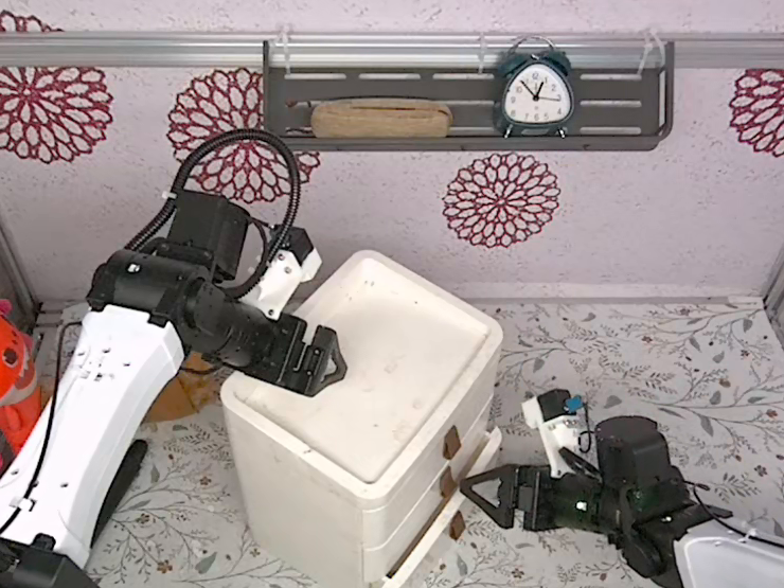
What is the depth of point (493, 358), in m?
0.853
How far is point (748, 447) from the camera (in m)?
1.070
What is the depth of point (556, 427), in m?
0.837
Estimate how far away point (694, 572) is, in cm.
65.2
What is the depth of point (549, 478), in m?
0.813
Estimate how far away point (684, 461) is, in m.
1.058
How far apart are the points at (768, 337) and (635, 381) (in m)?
0.243
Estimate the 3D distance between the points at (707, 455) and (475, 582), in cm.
38.0
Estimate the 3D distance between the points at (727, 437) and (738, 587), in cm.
52.8
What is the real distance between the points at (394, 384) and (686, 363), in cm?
55.8
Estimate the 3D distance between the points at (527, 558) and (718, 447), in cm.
32.6
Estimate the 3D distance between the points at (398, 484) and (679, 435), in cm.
52.5
